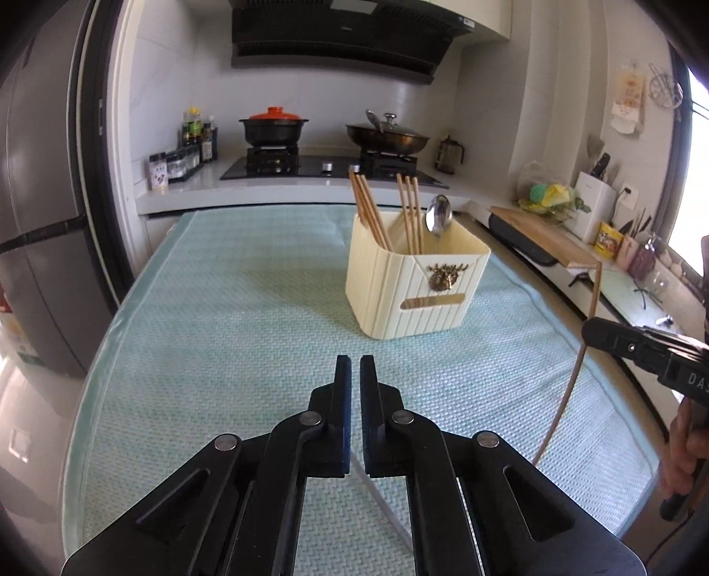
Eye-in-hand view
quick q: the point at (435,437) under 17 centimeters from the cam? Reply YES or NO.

YES

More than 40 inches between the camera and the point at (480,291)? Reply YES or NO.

NO

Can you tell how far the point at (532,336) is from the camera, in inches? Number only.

14.9

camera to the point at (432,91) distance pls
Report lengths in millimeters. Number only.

1023

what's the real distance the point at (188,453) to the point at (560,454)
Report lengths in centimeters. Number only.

40.0

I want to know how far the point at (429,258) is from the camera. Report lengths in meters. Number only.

0.281

